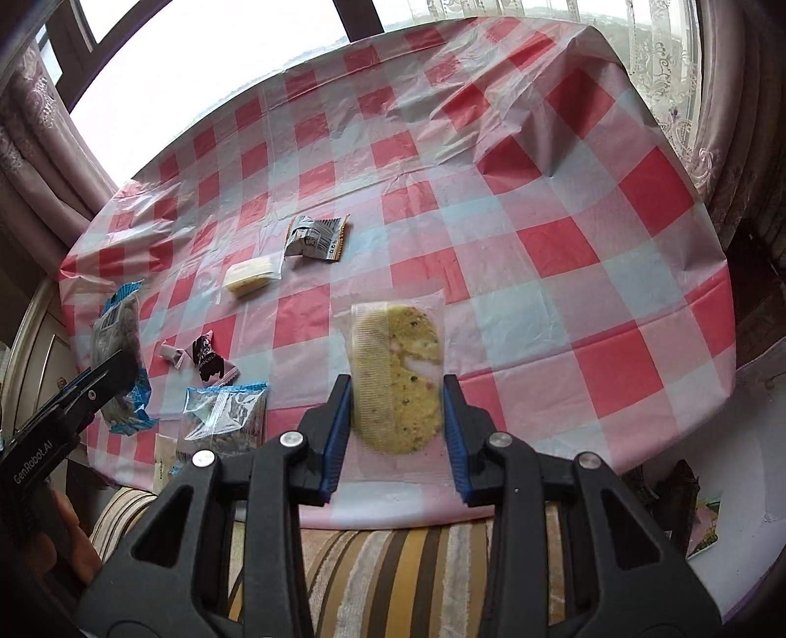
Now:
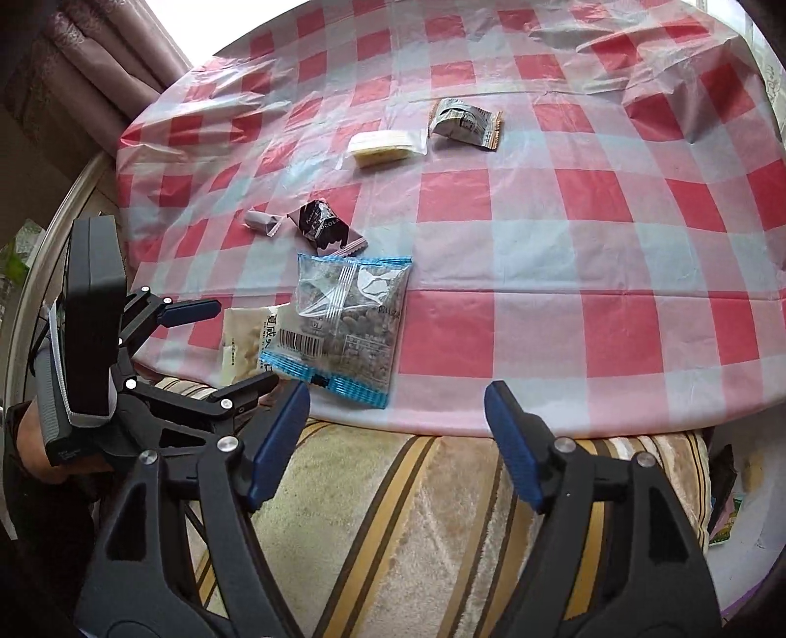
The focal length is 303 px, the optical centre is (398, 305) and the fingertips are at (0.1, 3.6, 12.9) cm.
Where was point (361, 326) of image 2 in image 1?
[229, 445]
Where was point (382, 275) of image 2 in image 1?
[245, 400]
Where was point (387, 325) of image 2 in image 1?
[248, 442]
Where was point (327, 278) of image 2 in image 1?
[206, 407]
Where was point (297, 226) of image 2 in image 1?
[192, 360]
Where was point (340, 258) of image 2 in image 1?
[218, 388]
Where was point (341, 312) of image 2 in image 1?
[214, 436]
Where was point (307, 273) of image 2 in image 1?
[191, 404]
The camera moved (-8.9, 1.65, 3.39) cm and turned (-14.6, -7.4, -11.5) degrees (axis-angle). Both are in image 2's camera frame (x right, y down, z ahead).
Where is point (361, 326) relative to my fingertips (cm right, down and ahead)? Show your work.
In image 1: (229, 445)
Lens distortion: too large to triangulate
Depth ≈ 17.4 cm
Right of the camera = (x − centre x) × depth ÷ focal length = (361 − 398) × 17.4 ÷ 303 = -2.1 cm
Down from the camera = (y − centre y) × depth ÷ focal length = (326 − 305) × 17.4 ÷ 303 = 1.2 cm
From the fingertips = (right, down, depth) − fingertips = (-2.1, 1.2, 17.4) − (0.1, 3.6, 12.9) = (-2.2, -2.4, 4.5) cm
Would closing now pinch that exact spot? no
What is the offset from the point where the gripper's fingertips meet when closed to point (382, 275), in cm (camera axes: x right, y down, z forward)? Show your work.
In image 1: (245, 400)
Lens distortion: too large to triangulate
Depth ≈ 19.6 cm
Right of the camera = (x − centre x) × depth ÷ focal length = (382 − 398) × 19.6 ÷ 303 = -1.0 cm
Down from the camera = (y − centre y) × depth ÷ focal length = (275 − 305) × 19.6 ÷ 303 = -1.9 cm
From the fingertips = (right, down, depth) − fingertips = (-1.0, -1.9, 19.6) − (0.1, 3.6, 12.9) = (-1.1, -5.5, 6.7) cm
Would closing now pinch that exact spot? no
